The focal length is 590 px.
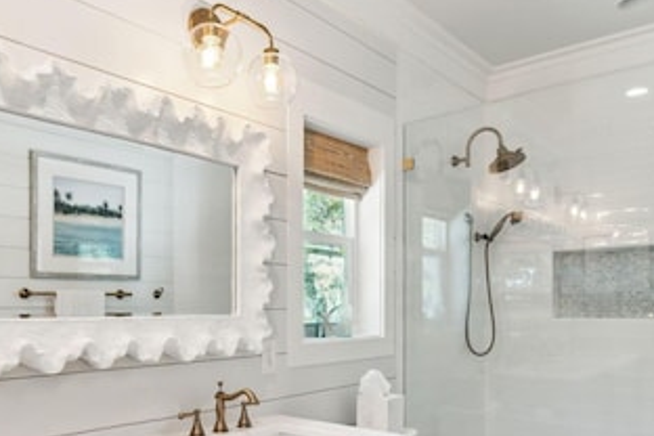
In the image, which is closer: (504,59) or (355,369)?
(355,369)

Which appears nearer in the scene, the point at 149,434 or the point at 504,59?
the point at 149,434

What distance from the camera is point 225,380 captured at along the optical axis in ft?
6.01

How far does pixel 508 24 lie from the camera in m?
3.04

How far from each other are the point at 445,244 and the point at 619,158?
3.02ft

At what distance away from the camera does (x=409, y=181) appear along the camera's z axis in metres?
2.82

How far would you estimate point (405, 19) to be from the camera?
9.34 feet

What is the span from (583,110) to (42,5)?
2.55 meters

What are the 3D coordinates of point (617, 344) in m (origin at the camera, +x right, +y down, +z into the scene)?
(1.37, 0.62, 2.89)

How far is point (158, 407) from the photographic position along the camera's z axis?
161cm

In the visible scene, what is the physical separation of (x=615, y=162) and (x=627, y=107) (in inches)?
10.0

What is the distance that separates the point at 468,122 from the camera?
3097 mm

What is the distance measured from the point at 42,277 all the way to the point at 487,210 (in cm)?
237

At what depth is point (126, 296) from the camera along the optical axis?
5.11 ft

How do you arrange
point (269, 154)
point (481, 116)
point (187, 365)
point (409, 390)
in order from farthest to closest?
1. point (481, 116)
2. point (409, 390)
3. point (269, 154)
4. point (187, 365)

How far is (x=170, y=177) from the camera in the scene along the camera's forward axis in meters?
1.72

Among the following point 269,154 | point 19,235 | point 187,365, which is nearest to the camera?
point 19,235

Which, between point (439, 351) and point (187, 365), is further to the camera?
point (439, 351)

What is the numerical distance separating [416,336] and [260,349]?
105 centimetres

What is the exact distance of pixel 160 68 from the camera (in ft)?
5.78

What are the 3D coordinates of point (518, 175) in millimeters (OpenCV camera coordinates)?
(981, -199, 3225)

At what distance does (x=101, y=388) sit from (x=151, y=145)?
0.69 m

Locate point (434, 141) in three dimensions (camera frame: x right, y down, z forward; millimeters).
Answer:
(501, -344, 2951)
